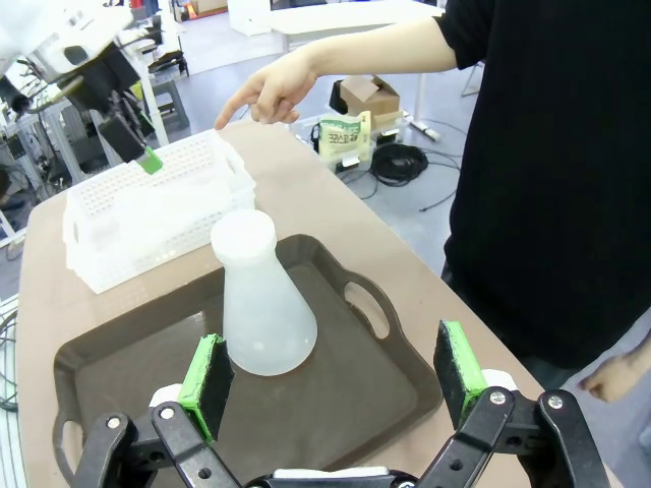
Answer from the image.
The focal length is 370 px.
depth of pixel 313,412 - 0.346 meters
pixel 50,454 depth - 0.298 meters
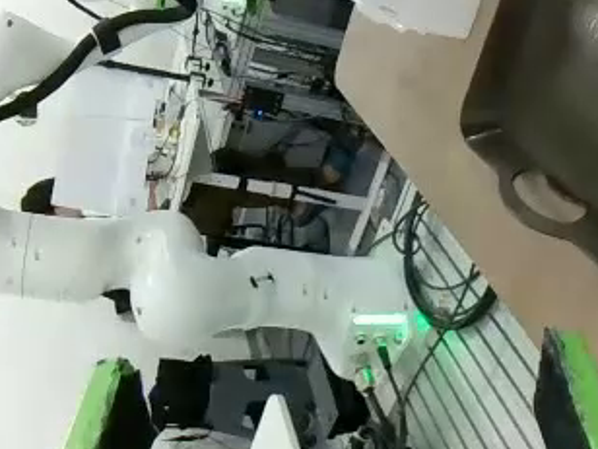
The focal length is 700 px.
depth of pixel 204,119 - 2.593 meters
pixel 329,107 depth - 2.502 meters
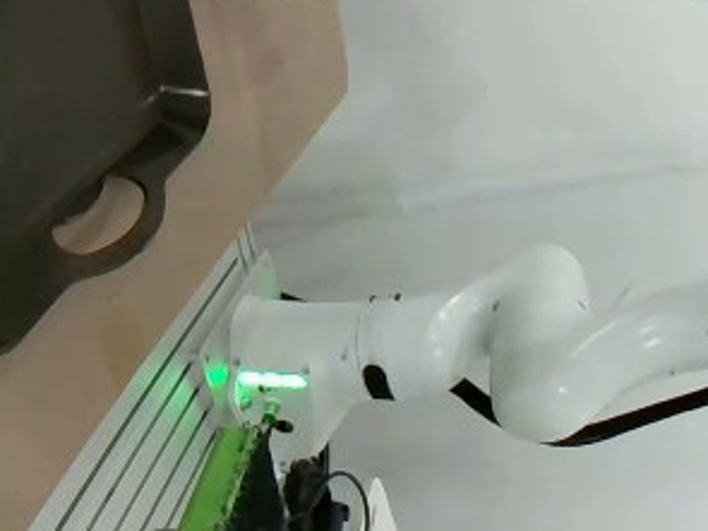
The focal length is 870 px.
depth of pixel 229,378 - 0.978 meters
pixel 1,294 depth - 0.376 meters
